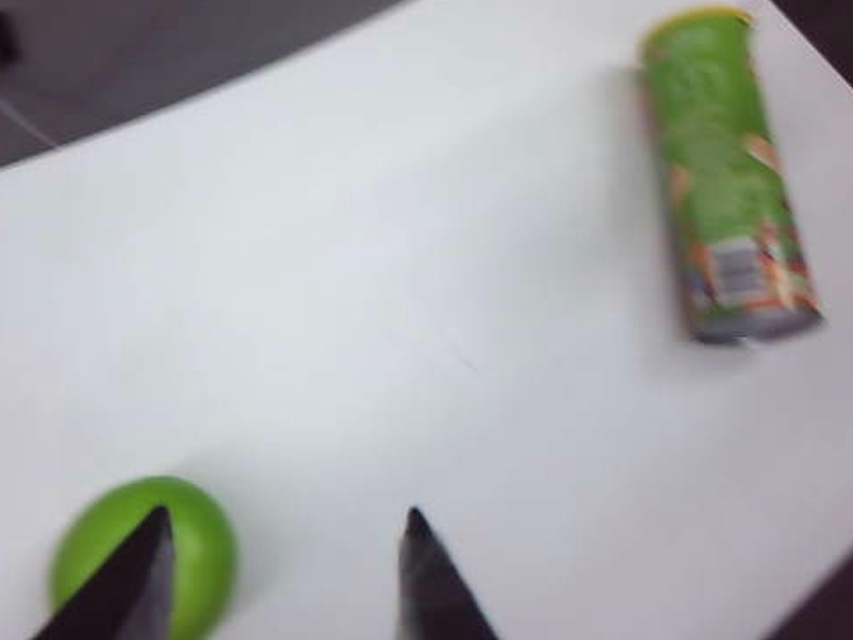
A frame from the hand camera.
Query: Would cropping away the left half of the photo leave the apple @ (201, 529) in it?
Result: no
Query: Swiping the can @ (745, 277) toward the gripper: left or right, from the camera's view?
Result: left
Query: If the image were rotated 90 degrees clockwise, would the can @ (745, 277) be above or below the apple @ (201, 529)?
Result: below
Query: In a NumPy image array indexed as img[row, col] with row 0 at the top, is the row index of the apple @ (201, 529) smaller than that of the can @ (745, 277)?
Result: no
